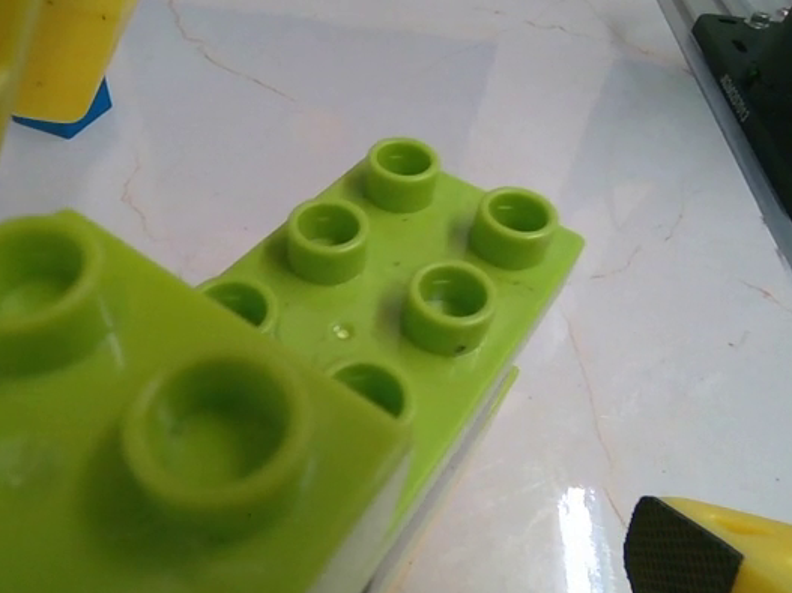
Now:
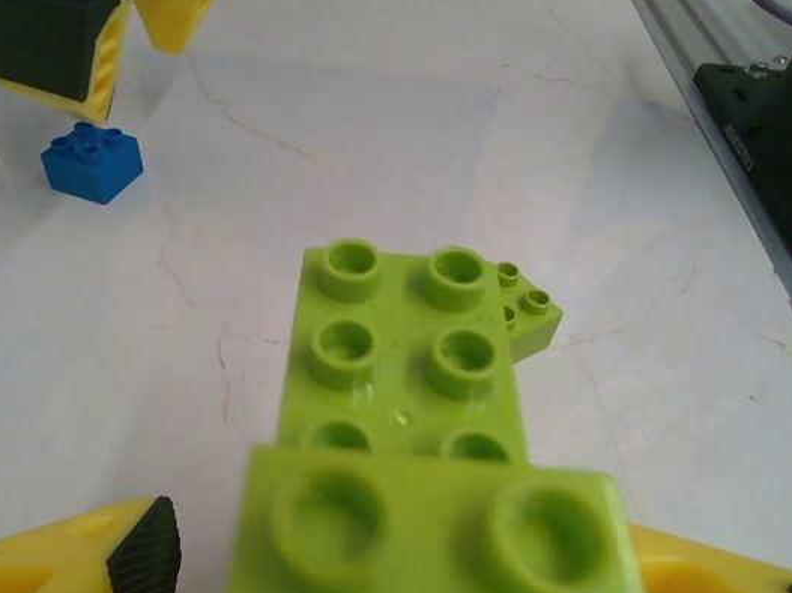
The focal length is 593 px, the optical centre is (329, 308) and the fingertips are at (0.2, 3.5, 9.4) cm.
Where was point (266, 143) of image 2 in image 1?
[243, 83]
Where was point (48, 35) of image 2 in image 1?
out of view
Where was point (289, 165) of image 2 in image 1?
[265, 106]
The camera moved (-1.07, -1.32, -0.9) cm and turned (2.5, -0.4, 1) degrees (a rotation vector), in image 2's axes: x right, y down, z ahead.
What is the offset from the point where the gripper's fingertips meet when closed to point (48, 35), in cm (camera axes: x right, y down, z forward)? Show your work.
Same point in image 1: out of view, so can't triangulate
Depth by eye ≈ 18.4 cm
Right of the camera ≈ -8.8 cm
Down from the camera ≈ -8.6 cm
From the fingertips = (right, down, depth) − fingertips = (-8.8, -8.6, 18.4) − (0.2, 3.5, 9.4) = (-9.0, -12.1, 9.0) cm
Between the fingers? no
